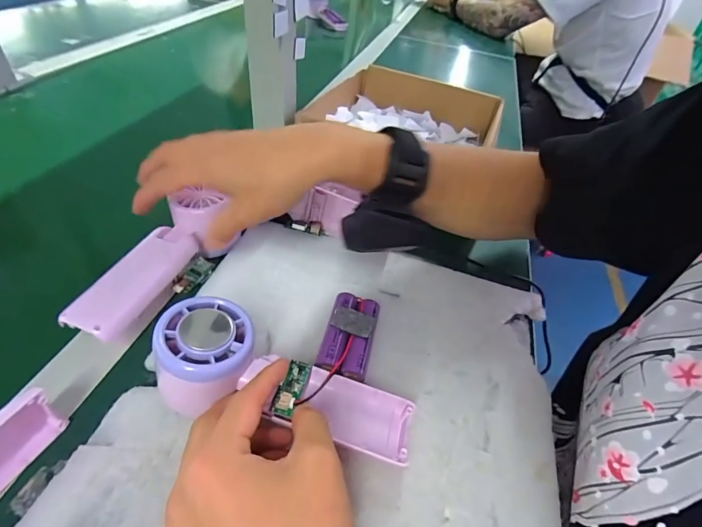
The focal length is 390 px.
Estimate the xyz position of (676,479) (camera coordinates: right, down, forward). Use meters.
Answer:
(0.154, 0.102, 0.184)

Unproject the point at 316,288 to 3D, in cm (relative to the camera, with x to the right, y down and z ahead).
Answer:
(-3.0, 2.2, 33.9)

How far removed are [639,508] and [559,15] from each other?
1.198 m

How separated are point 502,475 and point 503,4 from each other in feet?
3.853

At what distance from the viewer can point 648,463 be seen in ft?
0.625

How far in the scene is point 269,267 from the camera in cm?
34.4

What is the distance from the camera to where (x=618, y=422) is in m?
0.202

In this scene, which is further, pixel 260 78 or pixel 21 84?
pixel 21 84

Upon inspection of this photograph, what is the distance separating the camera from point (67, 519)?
0.204 meters

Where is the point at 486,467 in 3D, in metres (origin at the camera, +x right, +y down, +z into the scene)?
(0.085, 0.128, 0.245)

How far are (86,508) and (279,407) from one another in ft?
0.365

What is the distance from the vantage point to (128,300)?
10.97 inches

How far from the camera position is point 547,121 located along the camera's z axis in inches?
47.23

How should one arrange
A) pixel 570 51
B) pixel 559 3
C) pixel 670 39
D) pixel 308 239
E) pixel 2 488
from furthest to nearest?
pixel 670 39, pixel 570 51, pixel 559 3, pixel 308 239, pixel 2 488

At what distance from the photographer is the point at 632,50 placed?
106.9cm

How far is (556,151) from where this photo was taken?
0.294 m

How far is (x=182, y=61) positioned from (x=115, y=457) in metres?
0.777

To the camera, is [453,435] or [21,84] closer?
[453,435]

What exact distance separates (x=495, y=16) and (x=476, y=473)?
1.160m

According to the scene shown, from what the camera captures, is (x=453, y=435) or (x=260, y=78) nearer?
(x=453, y=435)

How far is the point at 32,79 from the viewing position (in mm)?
586

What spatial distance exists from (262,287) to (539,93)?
1219 millimetres

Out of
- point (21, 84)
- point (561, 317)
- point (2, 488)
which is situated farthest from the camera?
point (21, 84)
